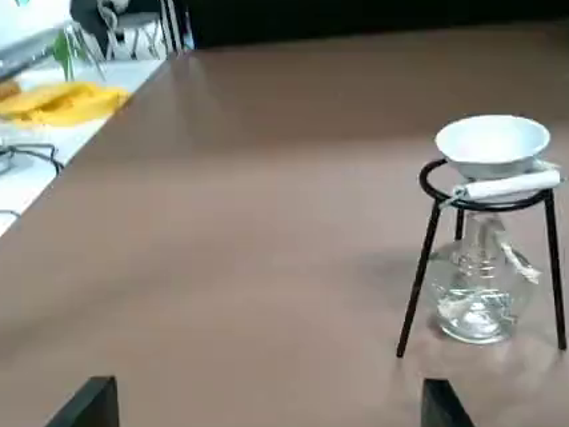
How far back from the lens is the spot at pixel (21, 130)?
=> 93.0 centimetres
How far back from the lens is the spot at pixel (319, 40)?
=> 138.5 centimetres
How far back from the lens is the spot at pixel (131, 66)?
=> 133.5 centimetres
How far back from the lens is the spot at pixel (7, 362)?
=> 40.9 centimetres
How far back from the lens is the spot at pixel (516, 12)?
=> 135.1 centimetres
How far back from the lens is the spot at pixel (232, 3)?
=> 136.9 centimetres
